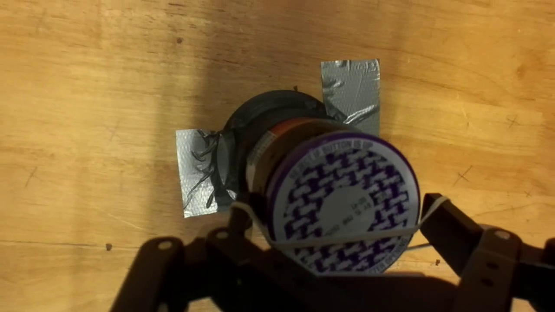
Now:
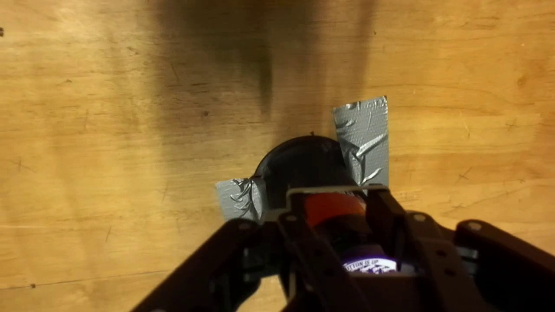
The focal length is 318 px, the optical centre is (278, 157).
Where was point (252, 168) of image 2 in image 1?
[223, 119]
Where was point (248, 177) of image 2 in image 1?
[216, 129]
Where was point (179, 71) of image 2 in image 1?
out of view
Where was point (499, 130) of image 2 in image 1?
[500, 125]
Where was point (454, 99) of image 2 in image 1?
[451, 78]
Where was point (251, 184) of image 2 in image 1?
[218, 139]
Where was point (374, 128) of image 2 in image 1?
[364, 96]
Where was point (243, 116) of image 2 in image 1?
[220, 52]
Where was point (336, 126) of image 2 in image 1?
[323, 85]
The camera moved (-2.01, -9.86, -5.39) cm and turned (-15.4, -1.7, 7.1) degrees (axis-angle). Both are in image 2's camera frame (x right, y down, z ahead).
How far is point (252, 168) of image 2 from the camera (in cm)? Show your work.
In image 1: (223, 119)
Lens distortion: small
With the camera's turn undone = (223, 119) rotated by (15.4, 1.7, -7.1) degrees = (219, 35)
Shift in y = 35 - 168 = -133 px
Pixels from centre = 35 - 157 = -122 px
Depth = (focal length · move down - pixels from centre · move ahead) / shift = (318 · (-9.86) - (-122) · (-5.39)) / (-133) = (-3135.48 - 657.58) / (-133) = -3793.06 / (-133) = 28.5 cm
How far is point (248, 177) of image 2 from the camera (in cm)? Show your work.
In image 1: (216, 129)
Lens distortion: small
With the camera's turn undone = (216, 129) rotated by (15.4, 1.7, -7.1) degrees = (214, 47)
Shift in y = 47 - 177 = -130 px
Pixels from centre = 47 - 157 = -110 px
Depth = (focal length · move down - pixels from centre · move ahead) / shift = (318 · (-9.86) - (-110) · (-5.39)) / (-130) = (-3135.48 - 592.9) / (-130) = -3728.38 / (-130) = 28.7 cm
